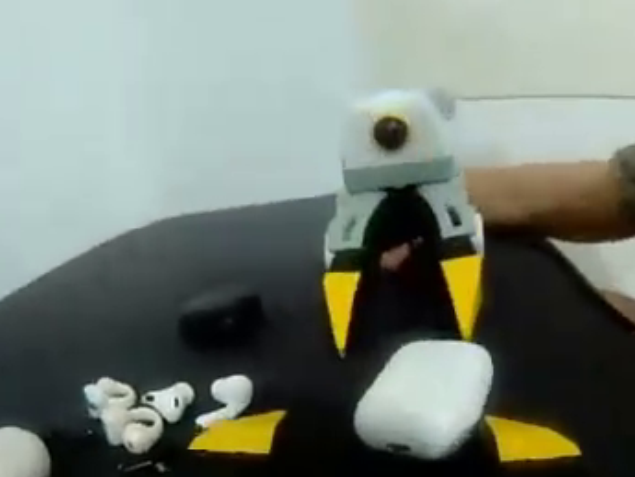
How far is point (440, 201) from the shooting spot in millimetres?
236

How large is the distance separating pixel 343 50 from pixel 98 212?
1.772 feet

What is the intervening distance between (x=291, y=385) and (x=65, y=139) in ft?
2.08

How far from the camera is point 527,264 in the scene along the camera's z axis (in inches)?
10.07

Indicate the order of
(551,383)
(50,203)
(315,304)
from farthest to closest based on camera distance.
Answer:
1. (50,203)
2. (315,304)
3. (551,383)

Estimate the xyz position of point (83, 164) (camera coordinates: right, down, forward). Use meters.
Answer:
(-0.434, -0.130, 0.612)

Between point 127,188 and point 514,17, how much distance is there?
81.5 cm

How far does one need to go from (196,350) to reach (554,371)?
19.6 centimetres

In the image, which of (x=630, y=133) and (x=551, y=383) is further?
(x=630, y=133)

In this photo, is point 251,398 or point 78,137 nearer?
point 251,398

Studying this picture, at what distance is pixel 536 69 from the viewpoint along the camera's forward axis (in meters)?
0.58

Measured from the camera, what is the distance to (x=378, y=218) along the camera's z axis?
0.817ft

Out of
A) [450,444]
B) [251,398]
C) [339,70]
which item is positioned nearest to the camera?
[450,444]

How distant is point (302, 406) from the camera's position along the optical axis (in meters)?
0.16

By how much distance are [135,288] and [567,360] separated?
374mm

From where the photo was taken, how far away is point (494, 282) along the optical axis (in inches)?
9.42

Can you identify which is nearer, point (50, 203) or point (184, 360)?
point (184, 360)

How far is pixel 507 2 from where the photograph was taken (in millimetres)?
556

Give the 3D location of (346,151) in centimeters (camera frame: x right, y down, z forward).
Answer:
(1.9, -5.7, 25.2)

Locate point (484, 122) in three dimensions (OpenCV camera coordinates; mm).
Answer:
(298, -214, 639)

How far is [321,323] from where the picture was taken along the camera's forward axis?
232 millimetres

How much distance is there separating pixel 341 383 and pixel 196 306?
0.11 metres

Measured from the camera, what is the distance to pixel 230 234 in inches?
20.44
